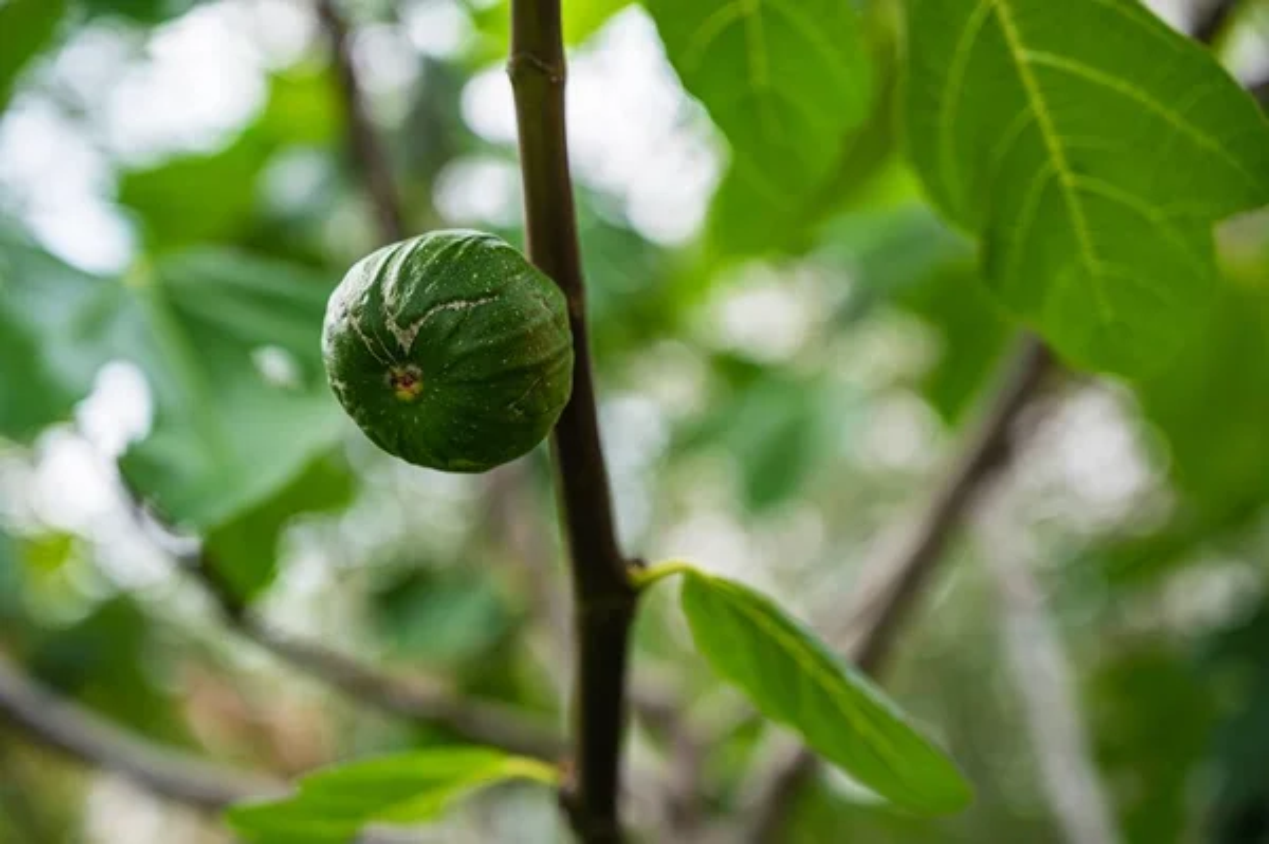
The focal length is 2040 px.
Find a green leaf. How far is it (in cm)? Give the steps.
Location: (817, 694)
Opposite edges: (656, 567), (957, 809)
Apparent size = sqrt((957 - 656)^2 + (809 - 567)^2) = 386 px
True size ≈ 6.5 cm
Depth = focal length * true size / apparent size = 2040 * 6.5 / 386 = 34.4 cm
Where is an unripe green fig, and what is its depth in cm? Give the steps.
Location: (449, 350)
Opposite edges: (330, 295), (565, 402)
Apparent size = sqrt((565 - 330)^2 + (402 - 295)^2) = 258 px
True size ≈ 3.6 cm
Depth = focal length * true size / apparent size = 2040 * 3.6 / 258 = 28.5 cm
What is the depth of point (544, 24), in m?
0.289
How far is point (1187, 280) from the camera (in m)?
0.353
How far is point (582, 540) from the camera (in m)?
0.317
